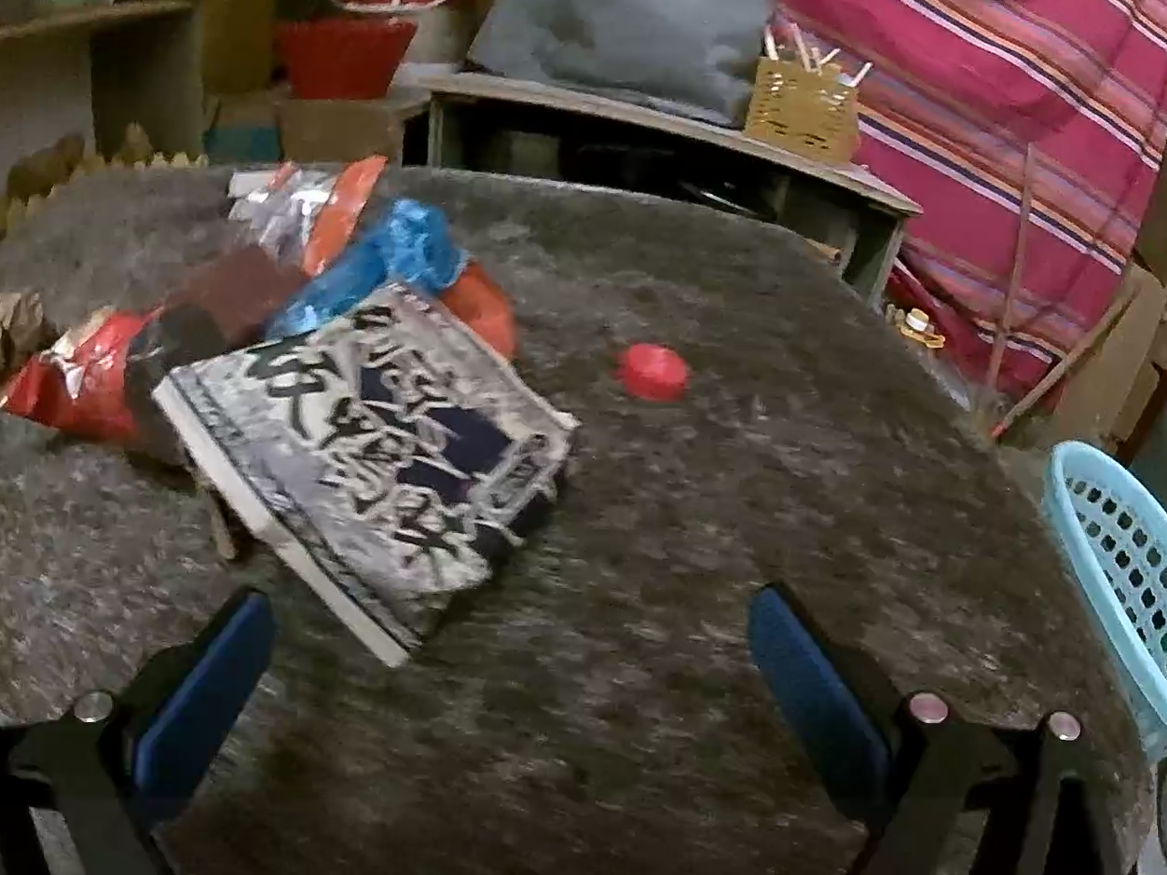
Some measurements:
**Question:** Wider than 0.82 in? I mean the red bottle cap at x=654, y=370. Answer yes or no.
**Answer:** yes

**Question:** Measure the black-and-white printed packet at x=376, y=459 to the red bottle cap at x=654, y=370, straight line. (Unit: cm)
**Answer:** 14.2 cm

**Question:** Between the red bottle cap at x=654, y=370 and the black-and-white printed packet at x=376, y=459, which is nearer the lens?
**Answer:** the black-and-white printed packet

